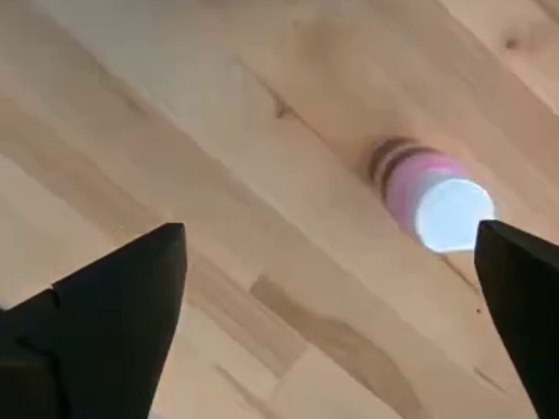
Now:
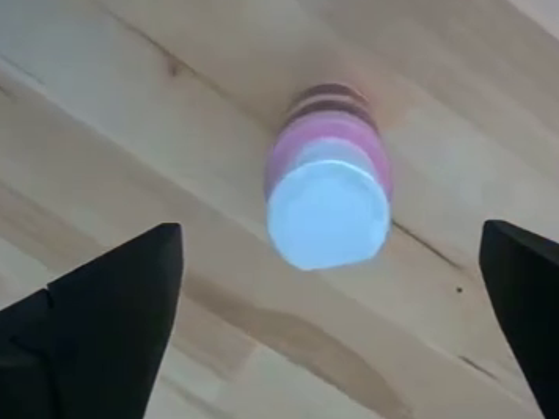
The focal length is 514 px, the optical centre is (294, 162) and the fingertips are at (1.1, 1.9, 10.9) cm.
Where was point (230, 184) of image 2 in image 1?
[312, 207]
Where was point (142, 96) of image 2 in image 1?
[252, 129]
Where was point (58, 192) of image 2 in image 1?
[164, 197]
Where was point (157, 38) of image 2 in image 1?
[275, 88]
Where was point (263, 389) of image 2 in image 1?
[309, 390]
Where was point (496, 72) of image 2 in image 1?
[524, 144]
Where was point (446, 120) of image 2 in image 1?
[485, 175]
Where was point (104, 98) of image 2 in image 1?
[221, 127]
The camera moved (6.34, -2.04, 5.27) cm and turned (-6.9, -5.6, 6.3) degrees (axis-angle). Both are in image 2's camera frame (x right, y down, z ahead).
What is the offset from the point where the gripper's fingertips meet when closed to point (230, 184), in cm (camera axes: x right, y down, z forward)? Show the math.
In image 1: (312, 207)
Lens distortion: small
Corrected for the turn = (312, 207) rotated by (6.9, 5.6, -6.3) degrees = (364, 140)
Shift in x = 364 - 230 = 134 px
Pixels from centre = 364 - 294 = 70 px
Depth = (focal length × move right - pixels from centre × move ahead) / shift = (514 × 6.34 - 70 × 5.27) / 134 = (3258.76 - 368.9) / 134 = 2889.86 / 134 = 21.6 cm
Right of the camera = (x - centre x) × depth / focal length = (230 - 294) × 21.6 / 514 = -2.7 cm
Down from the camera = (y - centre y) × depth / focal length = (184 - 162) × 21.6 / 514 = 0.9 cm
Offset = (right, down, depth) - fingertips = (-2.7, 0.9, 21.6) - (1.1, 1.9, 10.9) = (-3.8, -1.0, 10.7) cm
Between the fingers? no
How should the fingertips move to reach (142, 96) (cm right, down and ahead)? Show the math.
In image 1: (252, 129)
Lens distortion: small
Corrected for the turn = (252, 129) rotated by (6.9, 5.6, -6.3) degrees = (295, 68)
Shift in x = 295 - 142 = 153 px
Pixels from centre = 295 - 294 = 1 px
Depth = (focal length × move right - pixels from centre × move ahead) / shift = (514 × 6.34 - 1 × 5.27) / 153 = (3258.76 - 5.27) / 153 = 3253.49 / 153 = 21.3 cm
Right of the camera = (x - centre x) × depth / focal length = (142 - 294) × 21.3 / 514 = -6.3 cm
Down from the camera = (y - centre y) × depth / focal length = (96 - 162) × 21.3 / 514 = -2.7 cm
Offset = (right, down, depth) - fingertips = (-6.3, -2.7, 21.3) - (1.1, 1.9, 10.9) = (-7.4, -4.6, 10.4) cm
Between the fingers? no
